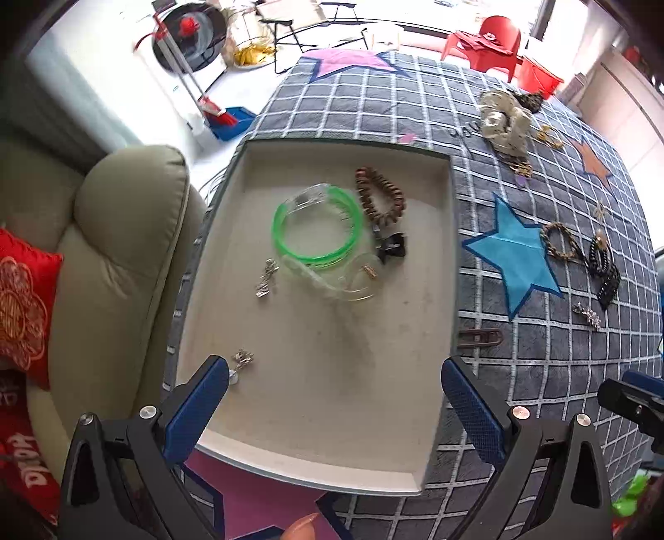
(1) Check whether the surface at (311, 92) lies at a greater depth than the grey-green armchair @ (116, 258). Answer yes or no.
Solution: no
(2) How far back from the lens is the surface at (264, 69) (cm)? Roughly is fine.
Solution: about 122 cm
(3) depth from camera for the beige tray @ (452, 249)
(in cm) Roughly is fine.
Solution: about 19 cm
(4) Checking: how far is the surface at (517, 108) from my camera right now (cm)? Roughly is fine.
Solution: about 20 cm
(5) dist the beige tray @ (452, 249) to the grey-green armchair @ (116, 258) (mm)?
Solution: about 515 mm
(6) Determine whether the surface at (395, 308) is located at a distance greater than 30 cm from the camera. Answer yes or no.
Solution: no
